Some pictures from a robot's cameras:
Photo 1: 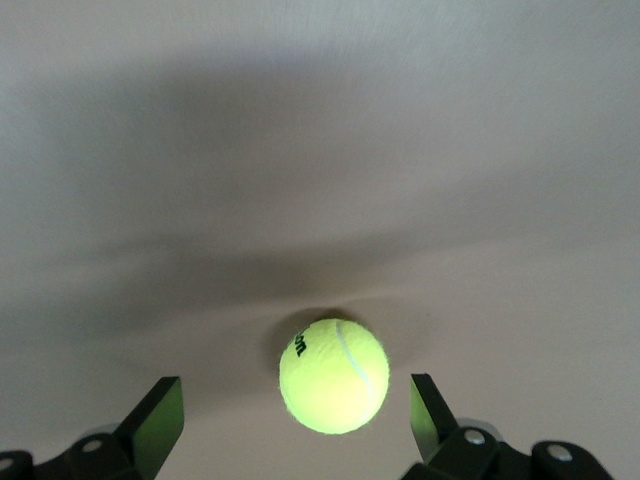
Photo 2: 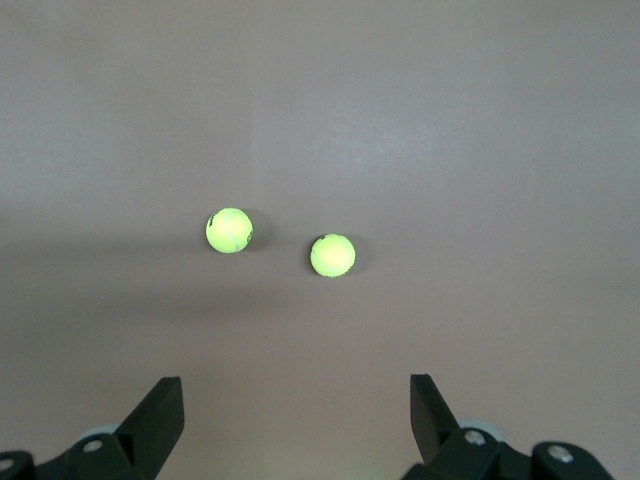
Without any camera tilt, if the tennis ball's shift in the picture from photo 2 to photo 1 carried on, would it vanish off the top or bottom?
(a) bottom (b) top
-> (a)
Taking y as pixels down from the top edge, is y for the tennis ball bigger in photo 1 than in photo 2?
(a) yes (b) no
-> (a)
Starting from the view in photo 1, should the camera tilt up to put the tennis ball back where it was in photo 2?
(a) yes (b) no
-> (b)
